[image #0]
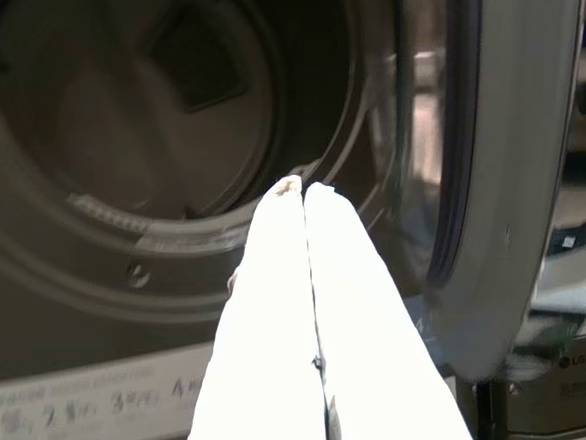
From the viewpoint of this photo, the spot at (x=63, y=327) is 21.3 inches away.
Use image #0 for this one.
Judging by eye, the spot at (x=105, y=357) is 21.9 inches from the camera.
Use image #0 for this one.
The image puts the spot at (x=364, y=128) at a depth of 24.7 inches.
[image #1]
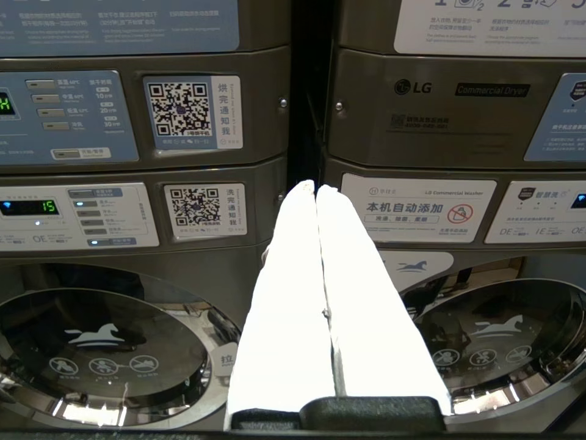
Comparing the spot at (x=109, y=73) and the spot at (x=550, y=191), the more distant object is the spot at (x=550, y=191).
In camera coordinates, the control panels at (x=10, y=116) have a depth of 15.9 inches.
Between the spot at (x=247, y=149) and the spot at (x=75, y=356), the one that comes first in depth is the spot at (x=247, y=149).
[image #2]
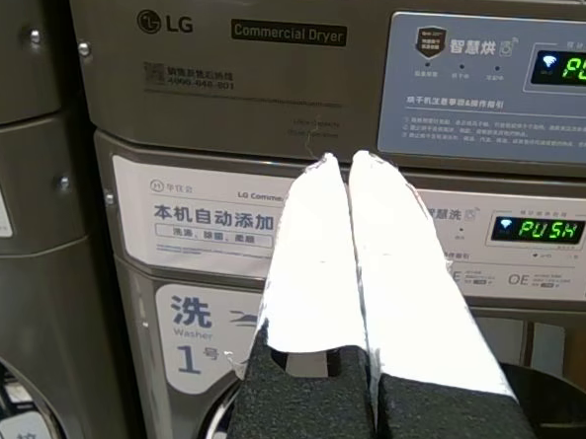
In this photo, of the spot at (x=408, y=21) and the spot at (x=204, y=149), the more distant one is the spot at (x=204, y=149).
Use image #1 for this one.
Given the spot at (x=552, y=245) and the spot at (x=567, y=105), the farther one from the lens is the spot at (x=552, y=245).
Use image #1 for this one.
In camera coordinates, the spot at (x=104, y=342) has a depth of 27.6 inches.
